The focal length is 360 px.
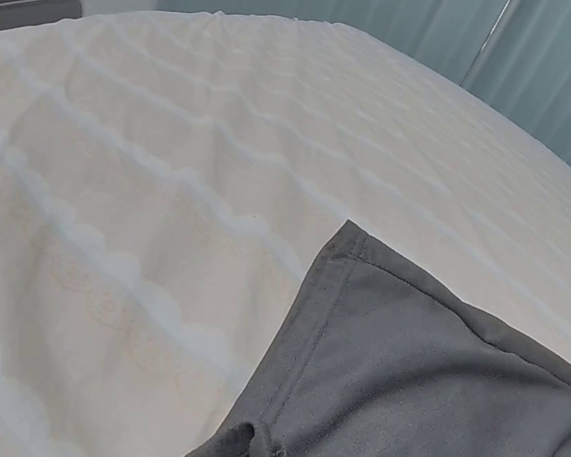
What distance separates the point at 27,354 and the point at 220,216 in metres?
0.130

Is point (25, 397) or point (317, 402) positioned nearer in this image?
point (25, 397)

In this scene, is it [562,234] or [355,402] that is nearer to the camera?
[355,402]

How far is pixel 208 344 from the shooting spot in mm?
148

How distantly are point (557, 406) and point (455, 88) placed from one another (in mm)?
1030

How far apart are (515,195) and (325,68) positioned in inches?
13.91

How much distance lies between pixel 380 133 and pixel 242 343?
34.2 centimetres

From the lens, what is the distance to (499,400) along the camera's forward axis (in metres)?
0.173

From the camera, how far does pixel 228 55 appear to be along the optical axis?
0.469m

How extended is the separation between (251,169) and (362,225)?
0.297ft

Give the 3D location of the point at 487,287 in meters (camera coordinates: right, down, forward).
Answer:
(0.161, 0.043, 0.263)

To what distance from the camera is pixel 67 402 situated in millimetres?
107

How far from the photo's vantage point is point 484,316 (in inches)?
8.58

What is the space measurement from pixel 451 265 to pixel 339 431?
0.179 m

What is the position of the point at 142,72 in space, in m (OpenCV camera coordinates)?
(-0.146, -0.167, 0.352)

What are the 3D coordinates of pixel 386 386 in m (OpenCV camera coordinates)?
(0.049, 0.072, 0.155)

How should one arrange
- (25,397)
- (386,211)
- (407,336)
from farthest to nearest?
(386,211)
(407,336)
(25,397)

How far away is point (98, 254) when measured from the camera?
16.4 cm

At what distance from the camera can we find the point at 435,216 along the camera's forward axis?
0.315m

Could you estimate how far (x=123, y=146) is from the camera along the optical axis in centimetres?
24.2

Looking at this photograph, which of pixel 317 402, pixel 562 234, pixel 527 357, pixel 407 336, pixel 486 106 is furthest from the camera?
pixel 486 106

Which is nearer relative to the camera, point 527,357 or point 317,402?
point 317,402

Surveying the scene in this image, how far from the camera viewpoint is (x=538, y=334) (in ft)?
0.806
